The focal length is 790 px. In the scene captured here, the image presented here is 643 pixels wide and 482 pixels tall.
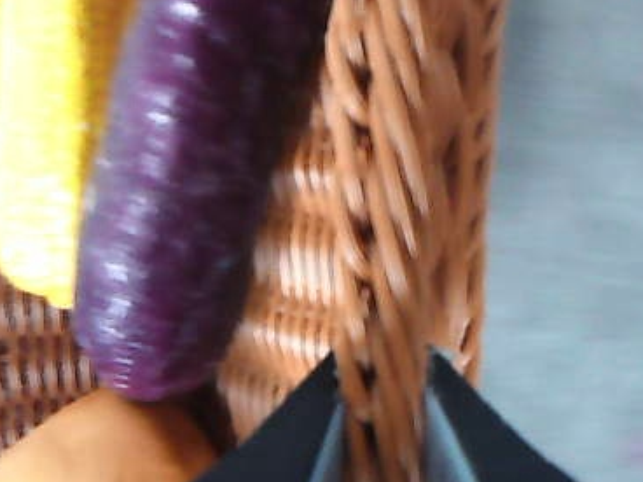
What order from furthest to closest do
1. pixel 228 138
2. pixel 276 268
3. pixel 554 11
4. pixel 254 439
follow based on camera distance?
pixel 554 11 > pixel 276 268 > pixel 228 138 > pixel 254 439

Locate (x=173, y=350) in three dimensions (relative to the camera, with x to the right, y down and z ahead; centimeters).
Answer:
(-3.0, 2.2, 16.5)

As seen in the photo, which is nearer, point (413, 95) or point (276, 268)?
point (413, 95)

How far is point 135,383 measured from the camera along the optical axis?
0.170 metres

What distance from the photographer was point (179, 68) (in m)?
0.145

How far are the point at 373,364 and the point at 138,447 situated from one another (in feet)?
0.308

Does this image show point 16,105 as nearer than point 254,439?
No

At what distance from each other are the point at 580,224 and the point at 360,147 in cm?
11.7

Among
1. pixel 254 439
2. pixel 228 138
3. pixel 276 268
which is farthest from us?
pixel 276 268

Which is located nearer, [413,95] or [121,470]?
[413,95]

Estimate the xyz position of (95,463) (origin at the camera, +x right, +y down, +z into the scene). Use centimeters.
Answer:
(-5.0, 4.9, 18.3)

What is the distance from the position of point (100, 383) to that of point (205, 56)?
5.20 inches

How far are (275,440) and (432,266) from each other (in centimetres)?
3.5

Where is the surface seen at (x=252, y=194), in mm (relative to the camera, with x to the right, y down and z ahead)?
(-14, -9, 160)

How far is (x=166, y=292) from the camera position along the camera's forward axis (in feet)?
0.520

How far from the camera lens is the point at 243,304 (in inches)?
7.08

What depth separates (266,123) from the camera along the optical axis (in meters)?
0.155

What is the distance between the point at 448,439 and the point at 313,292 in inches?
2.92

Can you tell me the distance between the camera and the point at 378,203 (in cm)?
10.9

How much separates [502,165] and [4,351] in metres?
0.151

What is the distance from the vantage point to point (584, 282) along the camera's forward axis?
20.9cm

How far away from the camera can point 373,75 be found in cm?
10.8

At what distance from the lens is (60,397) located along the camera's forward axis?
0.239m
